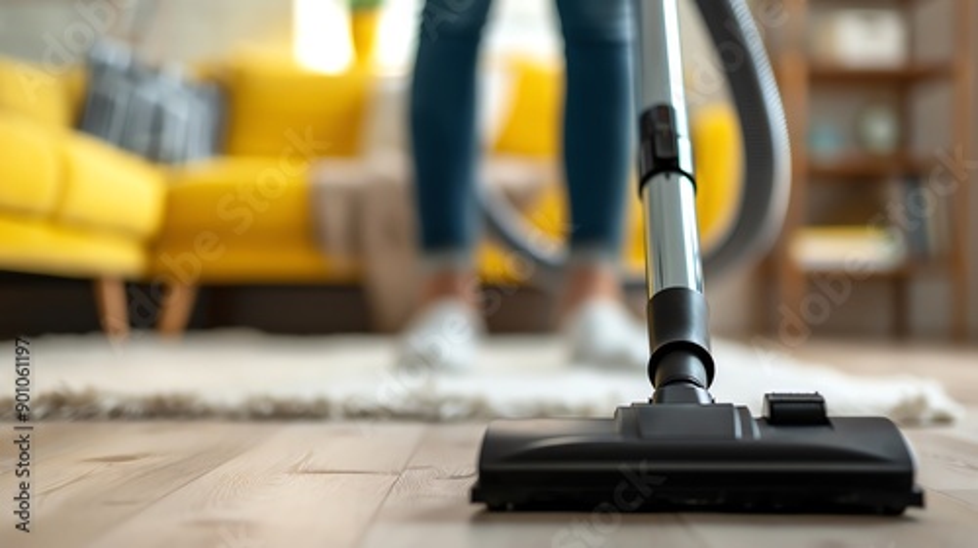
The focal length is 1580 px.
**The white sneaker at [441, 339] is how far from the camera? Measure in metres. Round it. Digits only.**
2.7

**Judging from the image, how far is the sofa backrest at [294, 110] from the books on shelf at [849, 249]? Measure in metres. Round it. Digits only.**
1.7

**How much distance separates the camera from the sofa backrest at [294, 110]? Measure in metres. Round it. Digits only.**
4.4

